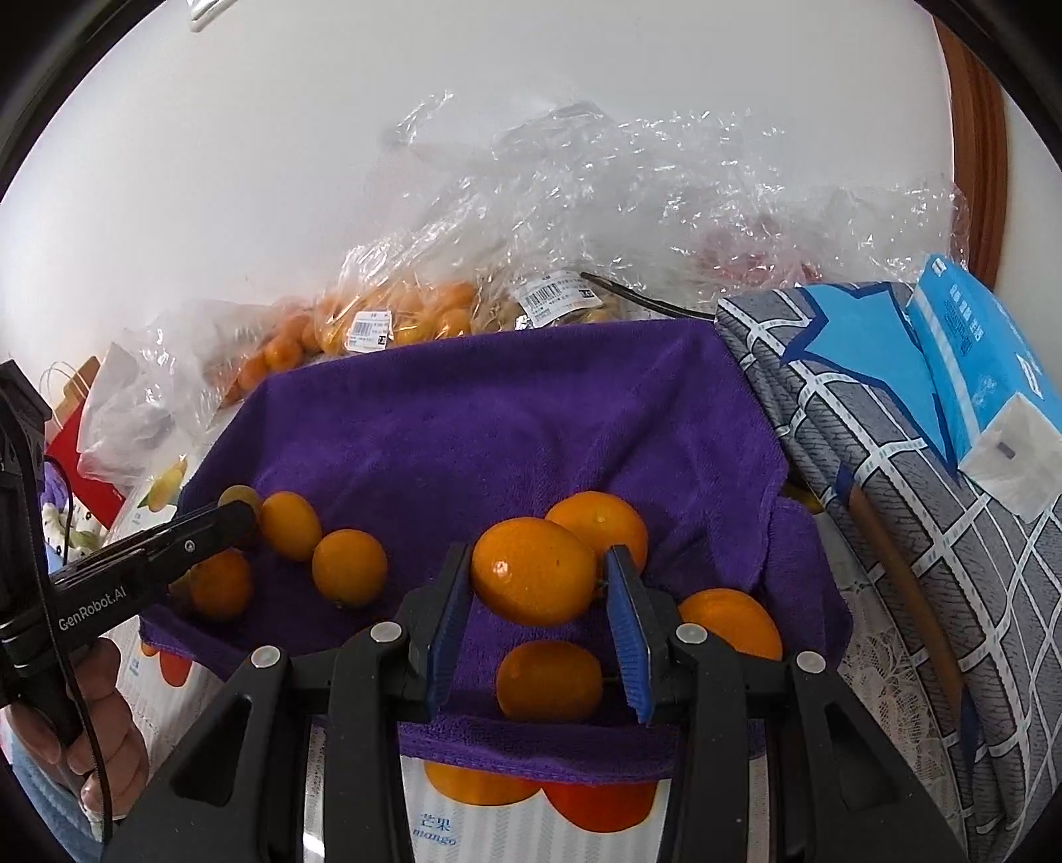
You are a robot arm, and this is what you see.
### Looking at this image, is the grey checked cloth @ x=863, y=452 placed to the right or the left of the towel @ x=504, y=425?
right

### Would the orange kumquat @ x=534, y=570 be too wide for fingers opened to 5cm? Reply YES or NO.
NO.

### hey, quick one: if someone slid the towel @ x=504, y=425 over to the orange kumquat @ x=534, y=570, would it be getting closer to the camera or farther from it?
closer

### Which way must the orange kumquat @ x=534, y=570 move to reach the grey checked cloth @ x=863, y=452, left or right?
right

### in the photo, does the orange kumquat @ x=534, y=570 have to go down or up to get to the towel @ x=504, y=425?
up

